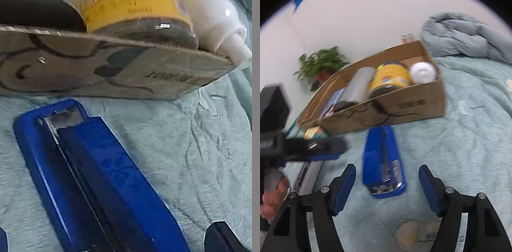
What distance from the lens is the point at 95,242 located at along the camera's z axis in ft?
0.558

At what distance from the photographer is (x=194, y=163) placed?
275 millimetres

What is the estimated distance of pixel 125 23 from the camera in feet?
0.497

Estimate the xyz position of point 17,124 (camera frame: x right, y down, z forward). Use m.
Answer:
(-0.068, -0.002, 0.175)

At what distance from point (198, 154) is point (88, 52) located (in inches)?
6.86

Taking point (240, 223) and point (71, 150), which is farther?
point (240, 223)

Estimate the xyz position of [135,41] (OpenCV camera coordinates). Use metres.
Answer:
(0.006, -0.047, 0.158)

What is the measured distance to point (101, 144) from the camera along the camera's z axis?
0.163 meters

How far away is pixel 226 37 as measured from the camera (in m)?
0.213

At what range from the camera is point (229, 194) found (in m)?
0.298

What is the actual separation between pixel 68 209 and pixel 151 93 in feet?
0.424

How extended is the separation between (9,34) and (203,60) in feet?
0.473

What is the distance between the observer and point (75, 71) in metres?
0.169

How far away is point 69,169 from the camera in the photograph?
17.8cm

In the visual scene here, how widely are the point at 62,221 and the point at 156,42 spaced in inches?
4.72

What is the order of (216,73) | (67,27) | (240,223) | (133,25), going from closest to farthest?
(67,27) < (133,25) < (216,73) < (240,223)

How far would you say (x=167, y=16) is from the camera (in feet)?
0.526

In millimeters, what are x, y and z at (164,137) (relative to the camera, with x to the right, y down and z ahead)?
(35, 10, 261)

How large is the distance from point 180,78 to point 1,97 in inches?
5.39

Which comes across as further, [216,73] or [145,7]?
[216,73]

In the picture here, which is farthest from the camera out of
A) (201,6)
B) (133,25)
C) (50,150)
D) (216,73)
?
(216,73)

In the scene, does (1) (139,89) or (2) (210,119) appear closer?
(1) (139,89)

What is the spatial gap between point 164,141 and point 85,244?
0.124 meters
